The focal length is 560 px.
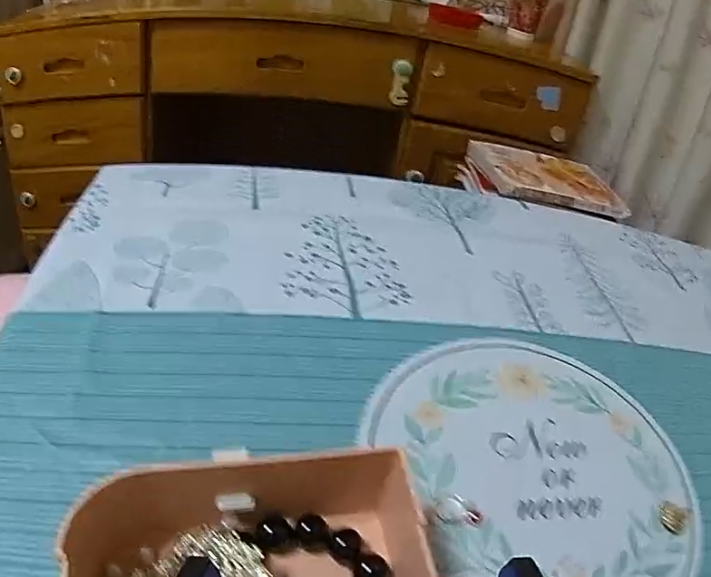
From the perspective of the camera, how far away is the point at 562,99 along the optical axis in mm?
1014

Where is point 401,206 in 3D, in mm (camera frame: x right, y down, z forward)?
(39, -72, 478)

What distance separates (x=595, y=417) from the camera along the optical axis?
312 millimetres

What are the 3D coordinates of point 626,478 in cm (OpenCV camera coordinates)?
(15.5, 10.0, 27.6)

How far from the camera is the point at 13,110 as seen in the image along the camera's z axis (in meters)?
0.963

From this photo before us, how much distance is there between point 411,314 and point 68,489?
0.231 m

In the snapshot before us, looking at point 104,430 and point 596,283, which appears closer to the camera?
point 104,430

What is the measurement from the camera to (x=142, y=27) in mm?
909

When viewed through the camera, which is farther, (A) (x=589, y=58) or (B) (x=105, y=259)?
(A) (x=589, y=58)

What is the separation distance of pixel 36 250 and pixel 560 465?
4.123 ft

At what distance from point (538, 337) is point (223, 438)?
21.9cm

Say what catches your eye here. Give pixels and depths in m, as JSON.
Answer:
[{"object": "pink box", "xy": [266, 476], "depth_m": 0.202}]

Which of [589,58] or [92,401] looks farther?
[589,58]

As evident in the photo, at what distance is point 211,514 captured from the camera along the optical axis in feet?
0.673

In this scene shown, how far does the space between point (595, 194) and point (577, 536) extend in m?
0.759

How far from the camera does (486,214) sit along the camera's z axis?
19.53 inches

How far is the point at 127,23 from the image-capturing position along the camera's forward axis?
35.37 inches

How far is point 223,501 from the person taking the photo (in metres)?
0.202
